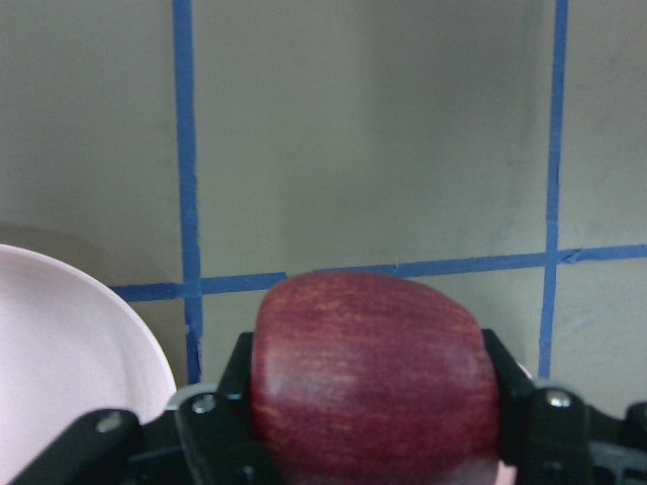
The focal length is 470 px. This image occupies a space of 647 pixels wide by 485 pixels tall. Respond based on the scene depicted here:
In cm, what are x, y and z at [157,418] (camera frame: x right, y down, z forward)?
(-4.0, 4.1, 10.7)

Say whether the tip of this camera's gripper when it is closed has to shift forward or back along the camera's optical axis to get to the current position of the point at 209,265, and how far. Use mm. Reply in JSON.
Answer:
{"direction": "forward", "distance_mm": 115}

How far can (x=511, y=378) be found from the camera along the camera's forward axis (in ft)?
0.39

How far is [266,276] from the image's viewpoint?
0.932 ft

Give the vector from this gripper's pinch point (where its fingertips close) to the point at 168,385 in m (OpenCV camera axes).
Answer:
(-0.098, 0.038, 0.090)

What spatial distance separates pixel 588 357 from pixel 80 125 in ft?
1.23

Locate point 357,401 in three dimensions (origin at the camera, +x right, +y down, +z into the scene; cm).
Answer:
(0.6, 3.9, 11.3)

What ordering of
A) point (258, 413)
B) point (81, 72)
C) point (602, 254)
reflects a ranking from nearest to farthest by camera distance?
point (258, 413) → point (81, 72) → point (602, 254)

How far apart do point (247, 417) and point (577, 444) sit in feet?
0.24

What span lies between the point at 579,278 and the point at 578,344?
51 mm

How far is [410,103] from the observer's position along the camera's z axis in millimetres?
295

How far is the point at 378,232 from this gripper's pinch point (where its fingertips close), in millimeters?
149

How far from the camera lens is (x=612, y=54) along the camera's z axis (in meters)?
0.33

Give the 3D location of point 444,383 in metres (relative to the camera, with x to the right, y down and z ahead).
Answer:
(0.028, 0.035, 0.117)

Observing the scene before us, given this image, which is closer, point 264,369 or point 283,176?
point 264,369

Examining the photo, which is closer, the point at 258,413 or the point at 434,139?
the point at 258,413

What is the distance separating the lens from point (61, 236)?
252 mm

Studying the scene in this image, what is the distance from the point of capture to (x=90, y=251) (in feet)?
0.84

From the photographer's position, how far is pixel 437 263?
1.029ft

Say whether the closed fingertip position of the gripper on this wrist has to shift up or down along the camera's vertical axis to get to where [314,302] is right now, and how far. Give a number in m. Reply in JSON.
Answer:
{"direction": "up", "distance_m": 0.021}

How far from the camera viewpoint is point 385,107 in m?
0.29

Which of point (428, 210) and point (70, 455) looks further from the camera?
point (428, 210)

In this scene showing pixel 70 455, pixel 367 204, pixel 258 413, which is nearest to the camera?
pixel 70 455

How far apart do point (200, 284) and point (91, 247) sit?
0.06 meters

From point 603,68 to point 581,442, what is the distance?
32.1 cm

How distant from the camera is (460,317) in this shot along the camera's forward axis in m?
0.14

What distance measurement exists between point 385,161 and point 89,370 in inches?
8.24
